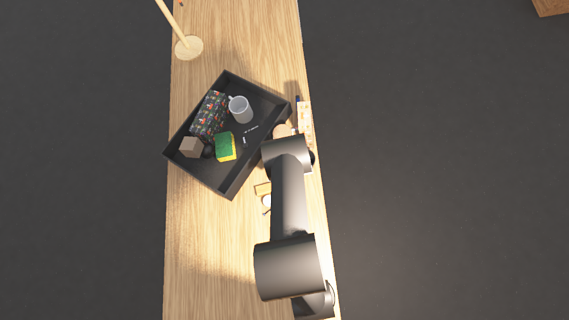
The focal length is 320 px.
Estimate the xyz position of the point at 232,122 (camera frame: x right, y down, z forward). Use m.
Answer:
(-0.200, -0.144, 1.220)

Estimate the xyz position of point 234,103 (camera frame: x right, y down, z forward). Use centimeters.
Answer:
(-18.4, -21.0, 118.5)

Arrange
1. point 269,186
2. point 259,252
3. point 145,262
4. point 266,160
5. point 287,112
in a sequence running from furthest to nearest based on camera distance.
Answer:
point 145,262 → point 287,112 → point 269,186 → point 266,160 → point 259,252

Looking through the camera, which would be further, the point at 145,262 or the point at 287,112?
the point at 145,262

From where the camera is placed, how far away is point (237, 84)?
1.267 metres

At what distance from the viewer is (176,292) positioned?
1.040 m

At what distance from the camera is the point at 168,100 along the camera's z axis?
2281 mm

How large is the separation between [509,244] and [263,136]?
4.740 ft

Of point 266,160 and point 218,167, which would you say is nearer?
point 266,160

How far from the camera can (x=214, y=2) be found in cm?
144.5

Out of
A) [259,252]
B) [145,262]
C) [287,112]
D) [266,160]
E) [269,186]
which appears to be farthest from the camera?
[145,262]

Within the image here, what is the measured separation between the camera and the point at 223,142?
1.150 metres

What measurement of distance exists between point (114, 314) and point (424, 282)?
1.726 metres

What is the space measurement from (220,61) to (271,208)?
929 mm

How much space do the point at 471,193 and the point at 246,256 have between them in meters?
1.385

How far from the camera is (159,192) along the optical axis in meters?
2.050

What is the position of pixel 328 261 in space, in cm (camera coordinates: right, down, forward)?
(13.9, 32.0, 100.6)

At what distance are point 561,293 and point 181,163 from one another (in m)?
1.890

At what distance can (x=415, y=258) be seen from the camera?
1.712m

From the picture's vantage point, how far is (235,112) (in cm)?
122.5

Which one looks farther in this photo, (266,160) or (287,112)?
(287,112)

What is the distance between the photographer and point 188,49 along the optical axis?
1355 mm

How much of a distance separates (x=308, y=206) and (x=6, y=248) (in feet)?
7.088
